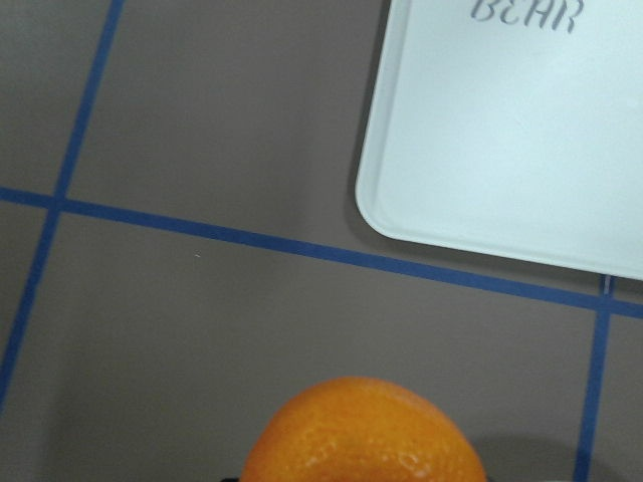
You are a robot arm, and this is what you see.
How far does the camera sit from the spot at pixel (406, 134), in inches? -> 13.6 inches
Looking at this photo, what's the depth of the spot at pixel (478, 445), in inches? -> 12.3 inches
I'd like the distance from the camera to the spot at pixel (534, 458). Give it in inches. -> 12.2 inches
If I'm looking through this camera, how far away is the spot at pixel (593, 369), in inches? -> 12.5 inches
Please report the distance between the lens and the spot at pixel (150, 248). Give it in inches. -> 13.4 inches
